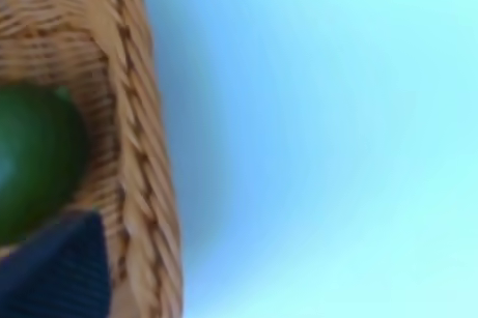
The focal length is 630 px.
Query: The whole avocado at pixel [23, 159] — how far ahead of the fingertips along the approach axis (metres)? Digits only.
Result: 0.136
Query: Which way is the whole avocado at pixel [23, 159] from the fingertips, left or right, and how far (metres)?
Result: left 0.124
